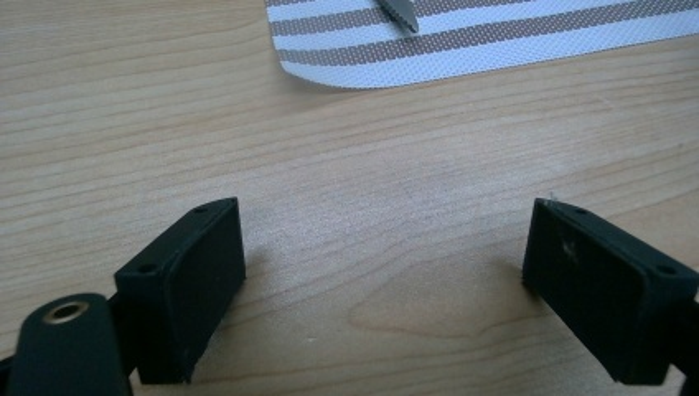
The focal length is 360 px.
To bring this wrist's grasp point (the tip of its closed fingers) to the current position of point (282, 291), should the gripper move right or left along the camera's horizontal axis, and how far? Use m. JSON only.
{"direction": "left", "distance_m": 0.029}

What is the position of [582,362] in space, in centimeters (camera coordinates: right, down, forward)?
(6.0, 4.2, 9.2)

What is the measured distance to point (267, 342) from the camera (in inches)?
3.72

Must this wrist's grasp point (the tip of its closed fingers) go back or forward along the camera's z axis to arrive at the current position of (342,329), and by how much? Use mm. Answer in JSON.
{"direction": "back", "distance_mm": 18}

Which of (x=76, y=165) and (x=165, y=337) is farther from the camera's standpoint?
(x=76, y=165)

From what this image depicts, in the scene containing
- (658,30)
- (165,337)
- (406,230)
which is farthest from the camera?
(658,30)

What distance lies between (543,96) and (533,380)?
0.326 feet

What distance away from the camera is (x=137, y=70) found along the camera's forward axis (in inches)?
5.55

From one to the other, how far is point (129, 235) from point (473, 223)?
10.6 centimetres

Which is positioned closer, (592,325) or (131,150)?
(592,325)

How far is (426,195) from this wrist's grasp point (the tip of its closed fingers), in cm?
1.7

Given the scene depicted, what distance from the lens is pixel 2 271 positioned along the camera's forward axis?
0.103m

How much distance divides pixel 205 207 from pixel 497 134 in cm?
9.9

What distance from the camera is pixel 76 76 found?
0.139 metres

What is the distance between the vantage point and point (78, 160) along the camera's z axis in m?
0.121

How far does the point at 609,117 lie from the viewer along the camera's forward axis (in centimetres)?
13.0

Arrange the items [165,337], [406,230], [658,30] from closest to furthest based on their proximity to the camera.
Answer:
[165,337] < [406,230] < [658,30]

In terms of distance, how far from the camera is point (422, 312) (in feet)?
0.322

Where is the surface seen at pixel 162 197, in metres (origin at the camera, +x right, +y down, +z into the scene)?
(-0.060, -0.001, 0.115)

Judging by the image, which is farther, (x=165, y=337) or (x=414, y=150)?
(x=414, y=150)

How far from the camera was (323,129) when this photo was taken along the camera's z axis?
127mm

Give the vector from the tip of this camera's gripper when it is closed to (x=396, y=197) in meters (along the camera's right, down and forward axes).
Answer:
(0.005, -0.008, 0.001)

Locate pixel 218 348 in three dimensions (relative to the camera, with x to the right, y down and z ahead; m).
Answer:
(-0.035, 0.039, 0.094)

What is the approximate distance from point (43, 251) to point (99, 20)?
0.107 m

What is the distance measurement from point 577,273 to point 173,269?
3.11 inches

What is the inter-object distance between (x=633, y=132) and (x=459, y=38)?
74 mm

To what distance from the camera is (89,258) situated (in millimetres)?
105
